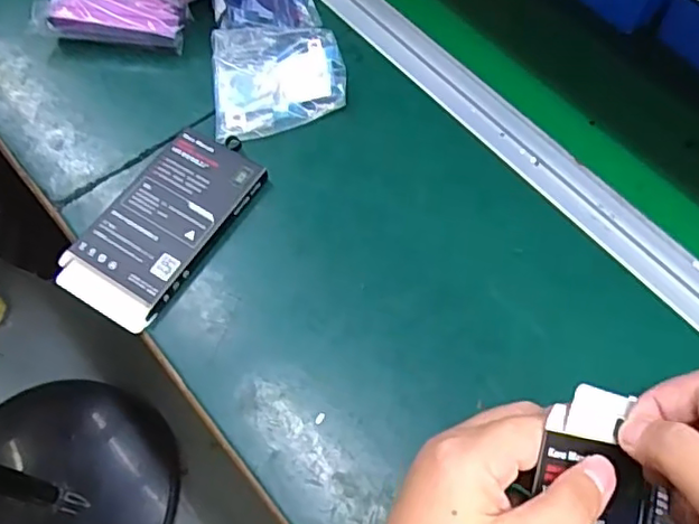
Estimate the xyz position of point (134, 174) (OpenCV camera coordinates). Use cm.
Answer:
(-15.9, -6.5, 49.5)

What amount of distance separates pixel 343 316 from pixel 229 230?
0.346ft

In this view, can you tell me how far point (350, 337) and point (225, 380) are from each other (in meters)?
0.088

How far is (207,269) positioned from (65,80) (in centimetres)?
22.0

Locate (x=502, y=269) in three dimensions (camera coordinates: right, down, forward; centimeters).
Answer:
(11.0, 0.5, 48.2)

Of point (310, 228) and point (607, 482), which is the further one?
point (310, 228)

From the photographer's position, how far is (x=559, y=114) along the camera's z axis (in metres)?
0.546

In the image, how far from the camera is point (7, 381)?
1.266m

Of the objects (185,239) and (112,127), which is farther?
(112,127)

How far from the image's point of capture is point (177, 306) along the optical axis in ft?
1.506

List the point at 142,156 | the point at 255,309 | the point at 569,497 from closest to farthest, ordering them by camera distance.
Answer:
1. the point at 569,497
2. the point at 255,309
3. the point at 142,156

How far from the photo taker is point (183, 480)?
1101 mm

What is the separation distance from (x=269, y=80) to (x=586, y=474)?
38.9cm

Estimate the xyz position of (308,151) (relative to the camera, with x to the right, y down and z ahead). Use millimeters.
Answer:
(-32, -86, 519)

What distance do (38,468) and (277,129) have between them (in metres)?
1.019

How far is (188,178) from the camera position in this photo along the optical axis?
492 mm

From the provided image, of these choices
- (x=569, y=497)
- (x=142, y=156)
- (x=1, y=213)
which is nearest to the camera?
(x=569, y=497)

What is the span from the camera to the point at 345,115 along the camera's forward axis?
53.2 cm

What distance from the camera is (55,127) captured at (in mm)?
513

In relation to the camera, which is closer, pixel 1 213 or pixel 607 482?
pixel 607 482

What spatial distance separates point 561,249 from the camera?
0.488 meters

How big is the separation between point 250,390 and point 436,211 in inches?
7.51

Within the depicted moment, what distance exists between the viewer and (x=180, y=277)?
464mm
